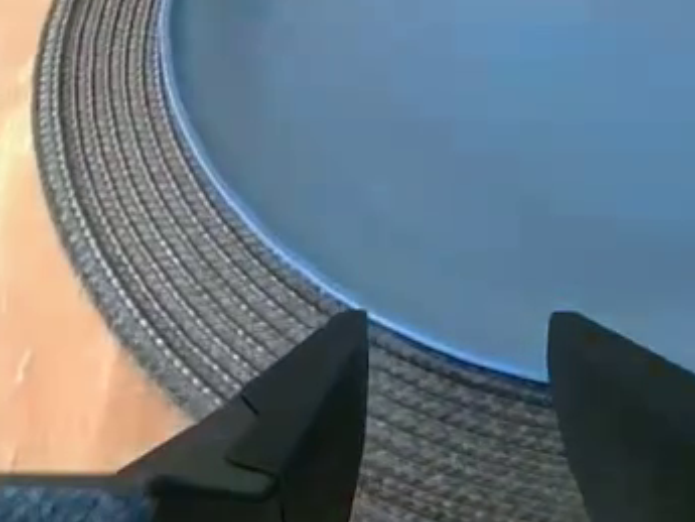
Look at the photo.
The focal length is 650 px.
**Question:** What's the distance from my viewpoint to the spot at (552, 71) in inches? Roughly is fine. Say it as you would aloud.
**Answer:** eight inches

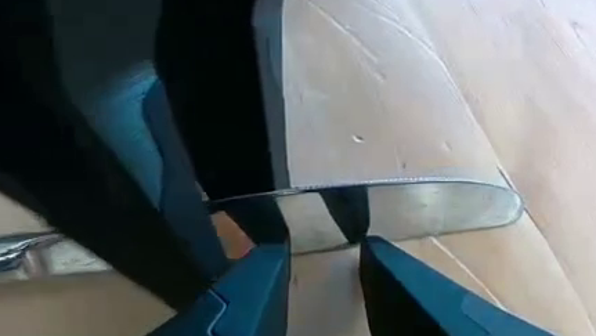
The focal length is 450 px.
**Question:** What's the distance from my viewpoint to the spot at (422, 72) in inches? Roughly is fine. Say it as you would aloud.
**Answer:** five inches

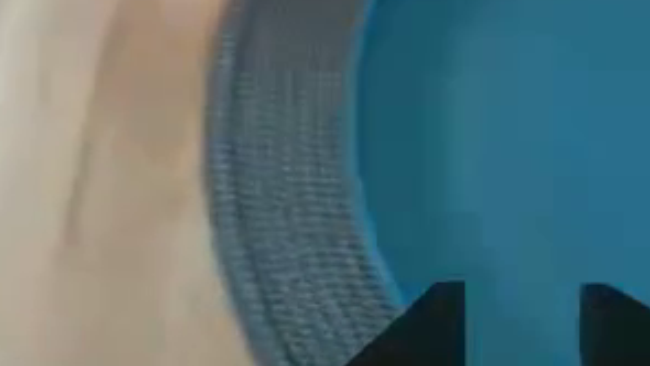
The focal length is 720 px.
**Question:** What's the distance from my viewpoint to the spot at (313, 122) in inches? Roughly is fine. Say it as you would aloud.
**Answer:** ten inches

